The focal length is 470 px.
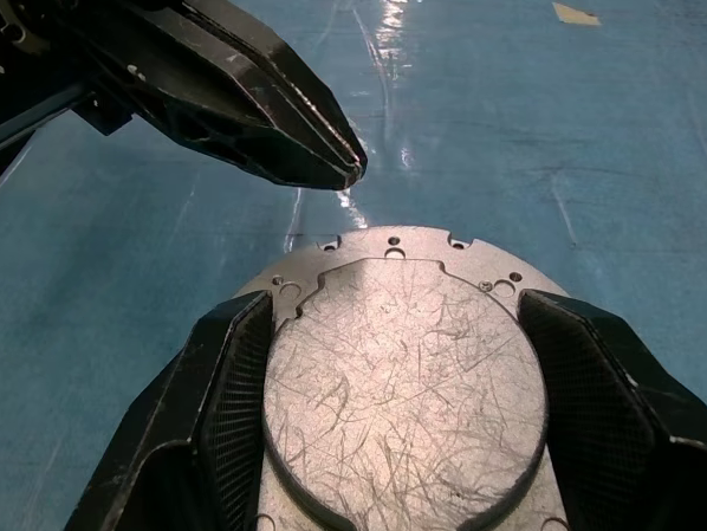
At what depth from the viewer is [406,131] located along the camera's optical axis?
215 mm

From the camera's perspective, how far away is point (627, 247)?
17.5 centimetres

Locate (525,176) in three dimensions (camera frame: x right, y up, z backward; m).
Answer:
(0.073, 0.037, -0.198)

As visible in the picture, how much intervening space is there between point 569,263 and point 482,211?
0.123 feet

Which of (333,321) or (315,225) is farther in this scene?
(315,225)

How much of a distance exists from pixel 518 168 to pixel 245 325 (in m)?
0.161

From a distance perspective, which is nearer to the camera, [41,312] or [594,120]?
[41,312]

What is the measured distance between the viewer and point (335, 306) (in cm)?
9.3

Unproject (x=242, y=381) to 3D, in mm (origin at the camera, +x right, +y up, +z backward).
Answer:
(-17, -18, -73)

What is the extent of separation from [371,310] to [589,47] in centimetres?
25.4

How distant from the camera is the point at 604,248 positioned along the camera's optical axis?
174mm

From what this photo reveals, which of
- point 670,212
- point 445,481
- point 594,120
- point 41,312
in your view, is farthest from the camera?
point 594,120

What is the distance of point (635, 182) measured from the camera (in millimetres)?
197

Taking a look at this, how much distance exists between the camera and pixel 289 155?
0.093 metres

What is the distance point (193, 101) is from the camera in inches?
3.53

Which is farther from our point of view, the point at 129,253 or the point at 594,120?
the point at 594,120

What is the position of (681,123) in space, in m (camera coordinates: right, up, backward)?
(0.157, 0.068, -0.223)

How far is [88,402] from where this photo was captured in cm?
13.6

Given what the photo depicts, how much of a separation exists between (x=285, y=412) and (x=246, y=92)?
5.9 centimetres

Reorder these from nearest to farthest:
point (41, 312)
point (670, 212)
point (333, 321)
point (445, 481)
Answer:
point (445, 481), point (333, 321), point (41, 312), point (670, 212)

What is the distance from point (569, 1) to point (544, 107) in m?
0.126

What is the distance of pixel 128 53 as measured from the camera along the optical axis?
91 mm
